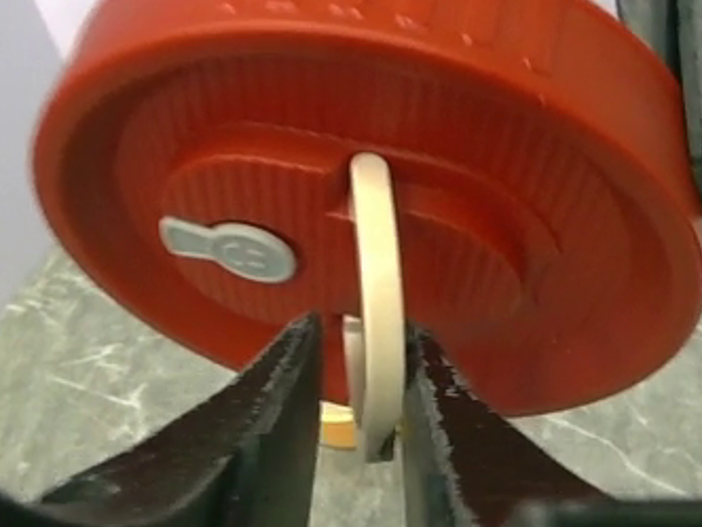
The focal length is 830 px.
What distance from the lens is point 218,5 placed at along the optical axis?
0.103 meters

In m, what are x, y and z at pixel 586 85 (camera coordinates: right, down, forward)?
(0.030, -0.022, 0.102)

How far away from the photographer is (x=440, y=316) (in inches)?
5.86

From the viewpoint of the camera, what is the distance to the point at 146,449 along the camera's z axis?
9.0cm

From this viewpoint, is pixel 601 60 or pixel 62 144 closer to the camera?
pixel 601 60

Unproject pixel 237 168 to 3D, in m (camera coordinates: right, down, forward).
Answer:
(-0.017, -0.014, 0.125)

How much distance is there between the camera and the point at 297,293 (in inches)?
5.99

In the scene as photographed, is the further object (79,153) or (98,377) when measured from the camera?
(98,377)

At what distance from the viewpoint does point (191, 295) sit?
0.552 ft

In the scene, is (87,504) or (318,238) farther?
(318,238)

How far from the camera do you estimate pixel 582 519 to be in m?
0.033

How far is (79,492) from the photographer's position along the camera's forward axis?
7.5 centimetres

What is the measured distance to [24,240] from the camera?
84.1 cm

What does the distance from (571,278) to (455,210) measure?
0.026 meters

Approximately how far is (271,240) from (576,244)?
4.9 cm

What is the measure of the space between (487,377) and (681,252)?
0.056 m

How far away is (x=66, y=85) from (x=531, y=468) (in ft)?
0.272

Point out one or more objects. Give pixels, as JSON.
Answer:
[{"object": "cream ring", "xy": [373, 259]}]
